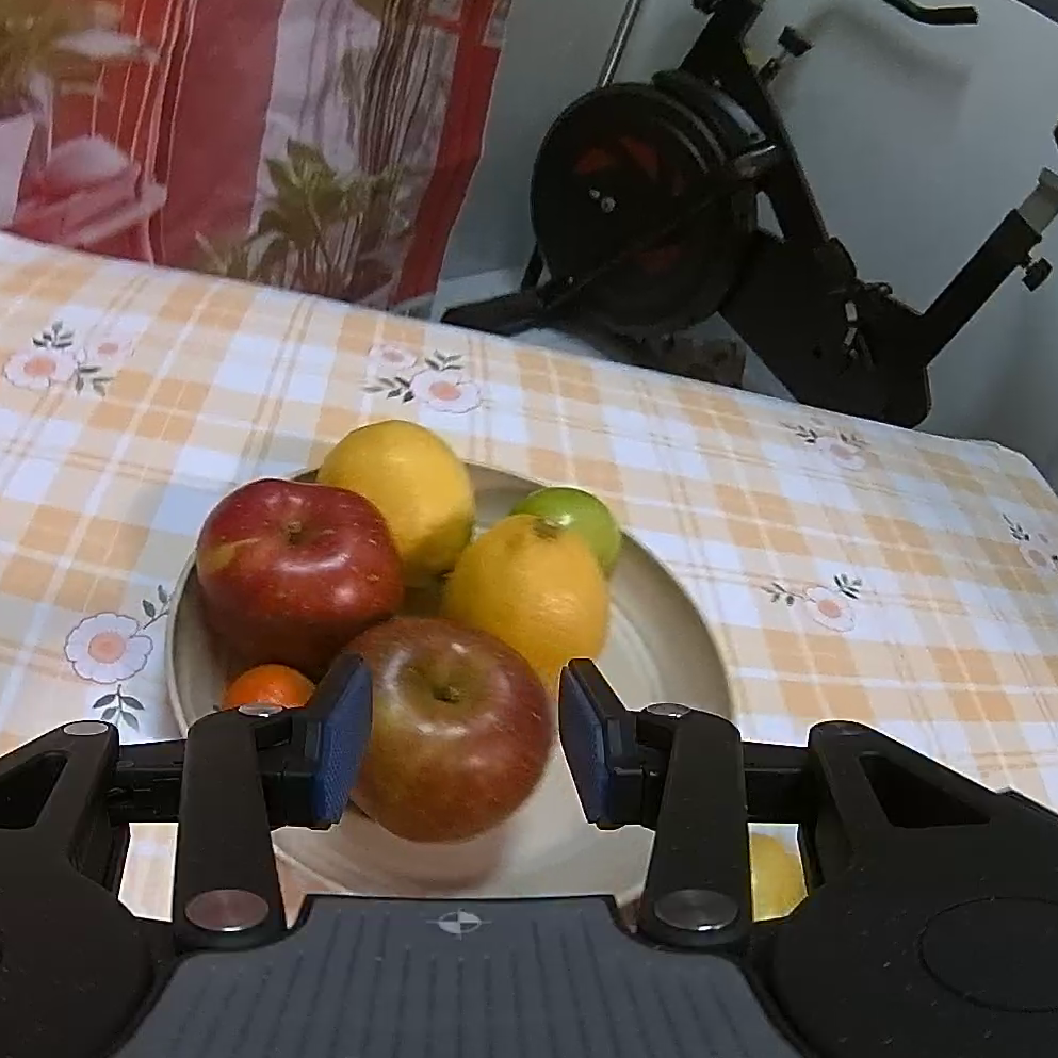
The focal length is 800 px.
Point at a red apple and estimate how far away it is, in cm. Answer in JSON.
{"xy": [296, 566], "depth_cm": 22.7}
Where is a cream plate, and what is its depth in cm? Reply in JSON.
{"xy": [657, 652], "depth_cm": 30.0}
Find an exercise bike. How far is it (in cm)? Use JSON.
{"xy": [651, 176], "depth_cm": 129.3}
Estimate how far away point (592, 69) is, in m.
1.487
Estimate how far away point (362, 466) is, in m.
0.278
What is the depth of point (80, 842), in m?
0.072
